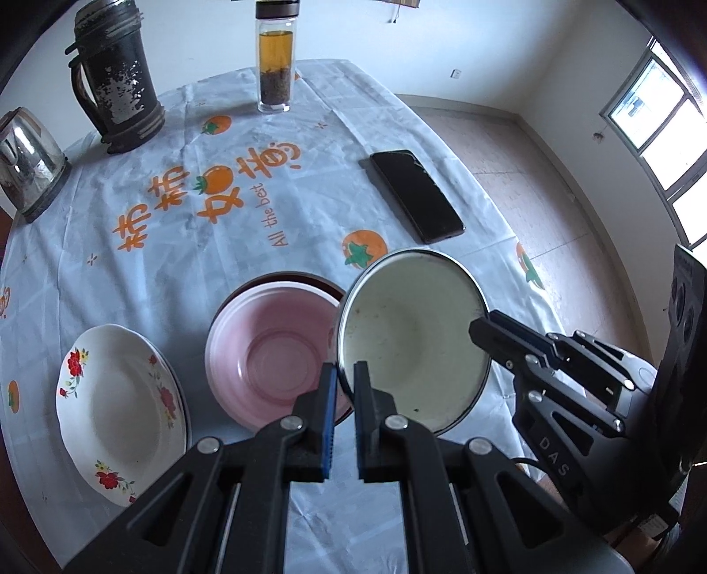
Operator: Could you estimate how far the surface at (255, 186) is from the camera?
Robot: 315 mm
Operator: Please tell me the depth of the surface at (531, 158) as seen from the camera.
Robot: 2028 mm
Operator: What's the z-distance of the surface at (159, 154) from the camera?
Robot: 317 mm
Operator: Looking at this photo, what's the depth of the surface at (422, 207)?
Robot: 335 mm
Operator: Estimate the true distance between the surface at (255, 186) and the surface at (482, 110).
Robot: 3016 mm
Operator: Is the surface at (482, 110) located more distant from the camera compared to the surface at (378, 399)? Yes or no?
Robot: yes
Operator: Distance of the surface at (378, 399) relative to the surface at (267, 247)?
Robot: 239 mm
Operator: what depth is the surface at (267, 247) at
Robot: 289 mm
